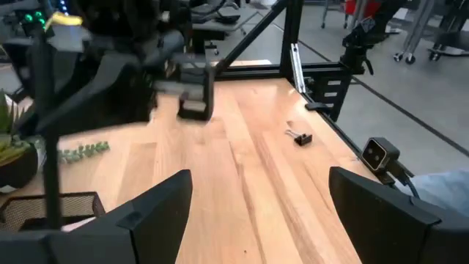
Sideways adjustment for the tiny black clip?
0.12 m right
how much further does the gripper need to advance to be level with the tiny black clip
About 0.34 m
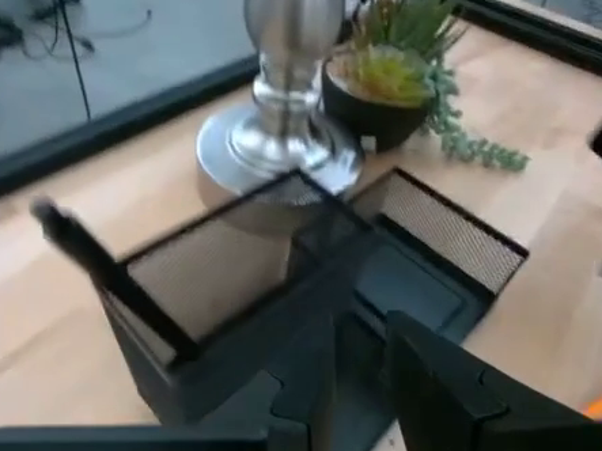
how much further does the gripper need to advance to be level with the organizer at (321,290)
About 0.08 m
